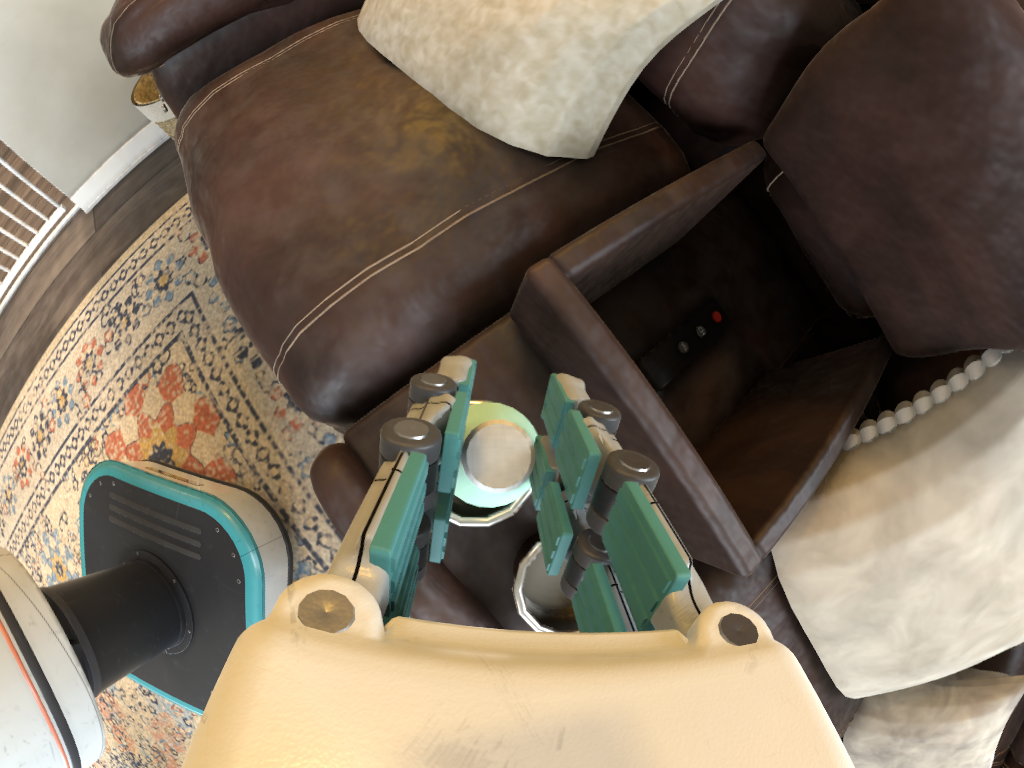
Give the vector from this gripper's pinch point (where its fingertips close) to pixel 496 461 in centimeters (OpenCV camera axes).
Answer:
(-0.3, 0.9, 1.1)

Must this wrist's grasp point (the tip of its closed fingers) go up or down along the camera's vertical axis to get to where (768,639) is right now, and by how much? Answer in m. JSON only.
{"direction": "down", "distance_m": 0.020}

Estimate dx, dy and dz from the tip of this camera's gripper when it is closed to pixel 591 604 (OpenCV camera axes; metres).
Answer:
(0.024, 0.037, -0.052)

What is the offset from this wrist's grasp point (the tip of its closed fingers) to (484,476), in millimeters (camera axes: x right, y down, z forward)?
(-8, 15, 10)

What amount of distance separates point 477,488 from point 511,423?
4.3cm

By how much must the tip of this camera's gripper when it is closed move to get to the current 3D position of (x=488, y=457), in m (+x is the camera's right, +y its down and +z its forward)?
(-0.007, 0.007, 0.011)

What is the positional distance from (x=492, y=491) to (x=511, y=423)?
0.093 ft

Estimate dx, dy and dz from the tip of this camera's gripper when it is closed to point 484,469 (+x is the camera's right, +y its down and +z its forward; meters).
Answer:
(-0.008, 0.012, 0.010)

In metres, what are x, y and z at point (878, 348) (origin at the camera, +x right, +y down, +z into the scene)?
(0.402, -0.039, 0.315)

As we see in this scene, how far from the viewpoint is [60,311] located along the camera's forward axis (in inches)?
25.18

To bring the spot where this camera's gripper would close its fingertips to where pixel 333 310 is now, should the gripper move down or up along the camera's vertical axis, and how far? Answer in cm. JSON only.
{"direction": "up", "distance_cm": 8.4}

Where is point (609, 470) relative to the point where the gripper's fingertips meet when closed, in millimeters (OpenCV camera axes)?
(27, 0, -50)

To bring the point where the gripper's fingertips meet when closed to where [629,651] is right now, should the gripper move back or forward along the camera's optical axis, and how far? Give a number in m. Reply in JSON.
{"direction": "back", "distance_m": 0.099}

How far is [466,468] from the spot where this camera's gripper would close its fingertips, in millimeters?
22

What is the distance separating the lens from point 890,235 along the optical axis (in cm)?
21.4

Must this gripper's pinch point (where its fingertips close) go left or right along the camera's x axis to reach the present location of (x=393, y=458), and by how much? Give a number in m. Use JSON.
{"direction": "left", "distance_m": 0.024}

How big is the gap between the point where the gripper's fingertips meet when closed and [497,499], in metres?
0.058

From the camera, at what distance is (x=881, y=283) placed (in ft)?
0.843

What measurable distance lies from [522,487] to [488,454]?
0.047 meters

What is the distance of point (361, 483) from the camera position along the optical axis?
0.978ft
